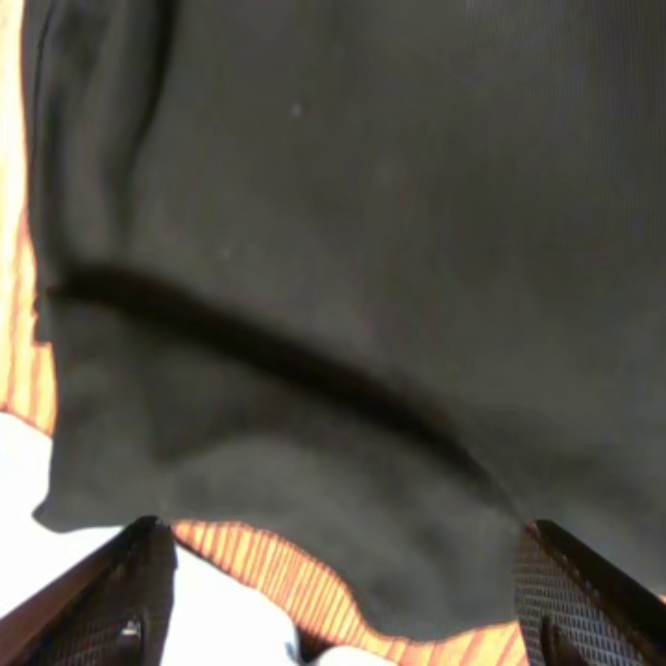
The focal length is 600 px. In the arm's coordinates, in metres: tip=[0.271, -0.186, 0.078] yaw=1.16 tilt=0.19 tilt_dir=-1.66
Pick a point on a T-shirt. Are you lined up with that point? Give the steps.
T-shirt: pixel (489, 252)
Where the gripper would land: (397, 321)
Gap right in the picture: about 0.022 m
Gap up in the picture: about 0.022 m
Picture right, in the arm's axes = (cos(yaw), sin(yaw)) = (cos(1.16), sin(1.16)) = (0.399, 0.917)
Picture up, in the arm's axes = (-sin(yaw), cos(yaw)) = (-0.917, 0.399)
Move = gap right * picture right + gap up * picture up = 0.022 * (0.399, 0.917) + 0.022 * (-0.917, 0.399) = (-0.011, 0.029) m
Target = tip + move = (0.271, -0.186) + (-0.011, 0.029) = (0.260, -0.157) m
Length of the move = sqrt((-0.011)^2 + 0.029^2) = 0.031 m
Lined up (within 0.02 m)? 0.031 >= 0.02, so no
